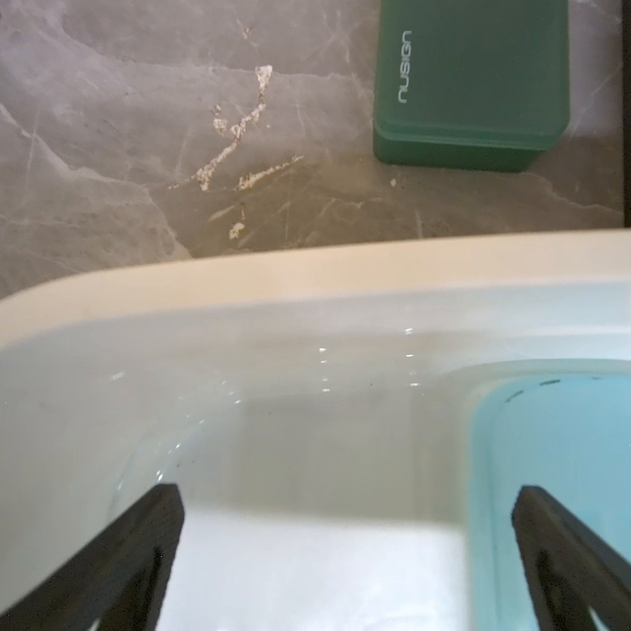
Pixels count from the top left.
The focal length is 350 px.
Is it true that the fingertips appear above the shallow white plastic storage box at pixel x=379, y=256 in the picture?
No

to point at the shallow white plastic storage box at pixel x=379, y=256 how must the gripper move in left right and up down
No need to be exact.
6mm to the right and 68mm up

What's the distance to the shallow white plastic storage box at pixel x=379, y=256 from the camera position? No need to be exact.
About 60mm

